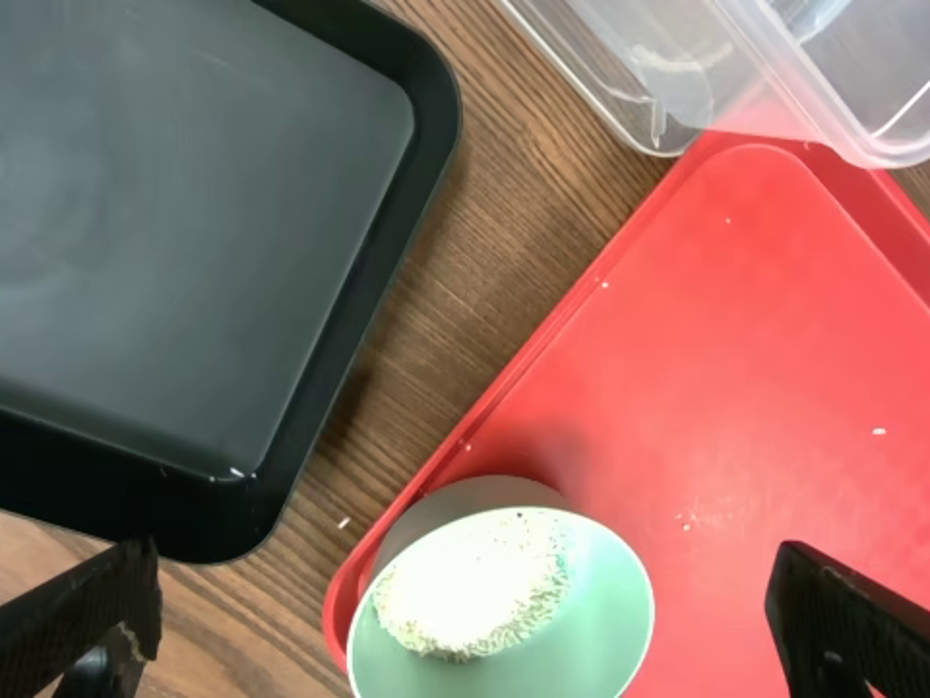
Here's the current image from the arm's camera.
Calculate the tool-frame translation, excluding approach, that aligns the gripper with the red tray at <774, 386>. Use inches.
right by 5.3 inches; down by 2.5 inches

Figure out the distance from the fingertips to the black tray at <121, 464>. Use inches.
7.4 inches

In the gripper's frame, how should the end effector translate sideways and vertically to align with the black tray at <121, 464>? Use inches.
left by 5.1 inches; down by 2.7 inches

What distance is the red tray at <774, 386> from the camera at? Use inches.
10.9 inches

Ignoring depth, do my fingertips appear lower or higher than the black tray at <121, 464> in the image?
lower

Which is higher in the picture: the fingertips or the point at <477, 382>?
the point at <477, 382>

